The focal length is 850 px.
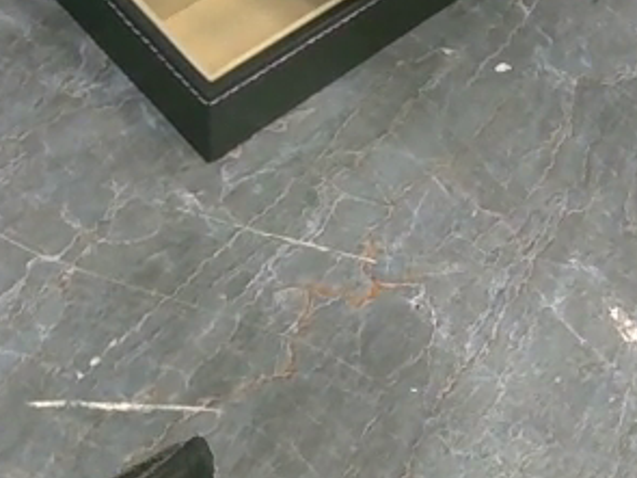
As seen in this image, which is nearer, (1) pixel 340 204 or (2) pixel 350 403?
(2) pixel 350 403

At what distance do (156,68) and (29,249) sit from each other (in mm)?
85

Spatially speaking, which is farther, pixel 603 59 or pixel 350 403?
pixel 603 59

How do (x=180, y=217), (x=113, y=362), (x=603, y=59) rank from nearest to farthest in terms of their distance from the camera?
1. (x=113, y=362)
2. (x=180, y=217)
3. (x=603, y=59)

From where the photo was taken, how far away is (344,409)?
0.335 m

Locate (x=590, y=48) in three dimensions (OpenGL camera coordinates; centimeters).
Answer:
(13.7, 9.6, -42.6)

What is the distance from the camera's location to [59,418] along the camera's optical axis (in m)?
0.323

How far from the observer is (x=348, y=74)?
402mm

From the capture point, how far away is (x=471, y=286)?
36.3 centimetres

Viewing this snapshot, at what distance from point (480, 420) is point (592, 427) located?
5.0cm

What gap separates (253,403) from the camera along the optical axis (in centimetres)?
33.2

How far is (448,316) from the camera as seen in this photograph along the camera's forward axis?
1.168ft

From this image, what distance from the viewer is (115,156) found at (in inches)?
14.60

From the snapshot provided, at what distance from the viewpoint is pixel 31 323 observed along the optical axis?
338 mm

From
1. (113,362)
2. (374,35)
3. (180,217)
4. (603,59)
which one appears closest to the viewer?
(113,362)

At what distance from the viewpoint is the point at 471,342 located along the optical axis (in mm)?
352

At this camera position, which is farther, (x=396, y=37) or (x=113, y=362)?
(x=396, y=37)

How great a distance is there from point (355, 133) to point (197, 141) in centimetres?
6.9

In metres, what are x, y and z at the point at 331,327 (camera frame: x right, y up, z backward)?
(0.006, -0.036, -0.349)

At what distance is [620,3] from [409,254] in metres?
0.191

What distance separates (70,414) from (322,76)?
175 mm

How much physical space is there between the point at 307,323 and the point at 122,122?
0.115 metres

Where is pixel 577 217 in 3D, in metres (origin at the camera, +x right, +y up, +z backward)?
(0.119, 0.011, -0.384)
